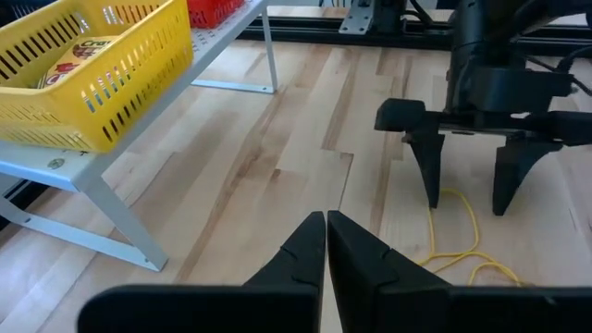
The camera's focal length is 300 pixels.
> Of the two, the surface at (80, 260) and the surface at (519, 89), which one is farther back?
The surface at (80, 260)
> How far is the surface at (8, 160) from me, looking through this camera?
20.0 centimeters
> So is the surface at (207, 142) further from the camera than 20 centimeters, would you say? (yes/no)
Yes
